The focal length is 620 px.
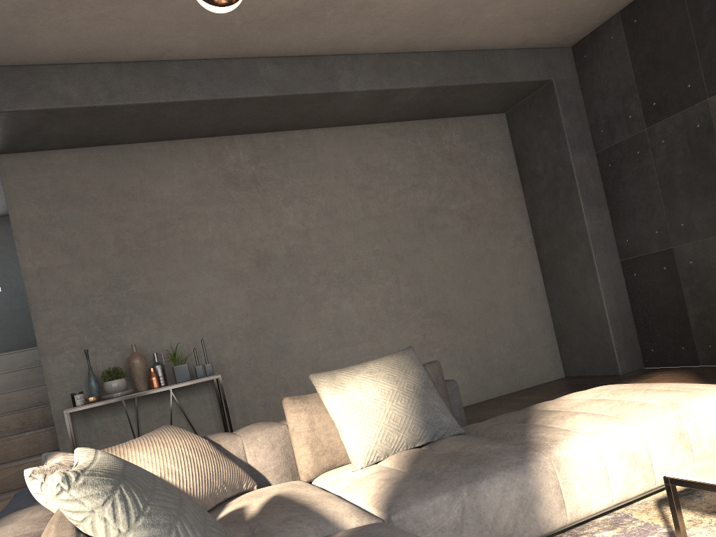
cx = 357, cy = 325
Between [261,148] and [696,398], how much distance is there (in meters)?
4.00

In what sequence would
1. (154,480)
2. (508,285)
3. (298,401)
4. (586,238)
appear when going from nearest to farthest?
1. (154,480)
2. (298,401)
3. (586,238)
4. (508,285)

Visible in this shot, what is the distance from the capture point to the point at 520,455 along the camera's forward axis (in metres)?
2.18

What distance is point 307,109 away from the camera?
501 centimetres

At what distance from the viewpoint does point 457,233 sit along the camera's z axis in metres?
5.95

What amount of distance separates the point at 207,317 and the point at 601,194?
3.71 meters

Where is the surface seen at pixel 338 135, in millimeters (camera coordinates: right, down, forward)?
(-180, -1709, 5581)

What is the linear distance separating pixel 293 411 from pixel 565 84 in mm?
4524

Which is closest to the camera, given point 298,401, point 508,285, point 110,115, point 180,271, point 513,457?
point 513,457

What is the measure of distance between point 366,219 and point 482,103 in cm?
160

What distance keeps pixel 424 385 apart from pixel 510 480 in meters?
0.70

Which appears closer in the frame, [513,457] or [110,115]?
[513,457]

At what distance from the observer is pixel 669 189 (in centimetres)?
509

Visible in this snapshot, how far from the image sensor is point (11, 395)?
5.15m

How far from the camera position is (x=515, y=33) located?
5.17 metres

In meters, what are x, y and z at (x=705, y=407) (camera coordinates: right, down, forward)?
(1.38, 0.33, 2.45)

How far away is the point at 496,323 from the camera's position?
6022mm

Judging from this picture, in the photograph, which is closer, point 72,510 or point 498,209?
point 72,510

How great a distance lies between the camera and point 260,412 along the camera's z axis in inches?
200

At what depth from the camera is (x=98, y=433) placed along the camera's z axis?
4.62m

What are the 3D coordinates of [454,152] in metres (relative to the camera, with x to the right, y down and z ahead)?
(0.94, -1.68, 6.02)

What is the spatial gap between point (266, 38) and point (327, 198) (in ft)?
4.89

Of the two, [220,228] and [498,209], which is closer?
[220,228]
